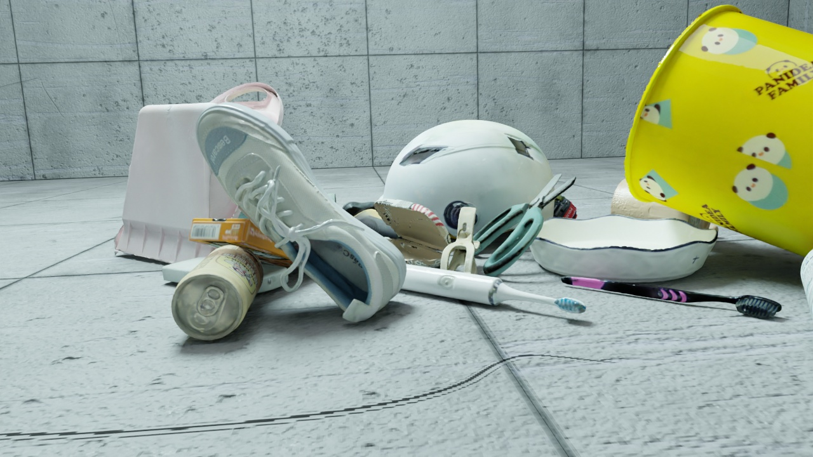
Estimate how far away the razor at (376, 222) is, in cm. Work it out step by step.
Opposite edges: (351, 201), (403, 238)
Actual span parallel to the image plane ≈ 9.2 cm
Span in the image = √((403 − 351)² + (238 − 201)²) = 64 px
Focal length ≈ 580 px
Distance from the camera = focal length × actual span ÷ span in the image = 580 × 9.2 ÷ 64 = 83.4 cm
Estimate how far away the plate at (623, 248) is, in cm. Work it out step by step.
Opposite edges: (533, 242), (709, 254)
Actual span parallel to the image plane ≈ 20.1 cm
Span in the image = √((709 − 533)² + (254 − 242)²) = 176 px
Distance from the camera = focal length × actual span ÷ span in the image = 580 × 20.1 ÷ 176 = 66.2 cm
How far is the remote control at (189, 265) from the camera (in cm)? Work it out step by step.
Opposite edges: (163, 266), (280, 280)
Actual span parallel to the image plane ≈ 12.9 cm
Span in the image = √((280 − 163)² + (280 − 266)²) = 118 px
Distance from the camera = focal length × actual span ÷ span in the image = 580 × 12.9 ÷ 118 = 63.4 cm
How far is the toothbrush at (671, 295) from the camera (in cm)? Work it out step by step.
Opposite edges: (561, 277), (776, 313)
Actual span parallel to the image plane ≈ 19.7 cm
Span in the image = √((776 − 561)² + (313 − 277)²) = 218 px
Distance from the camera = focal length × actual span ÷ span in the image = 580 × 19.7 ÷ 218 = 52.4 cm
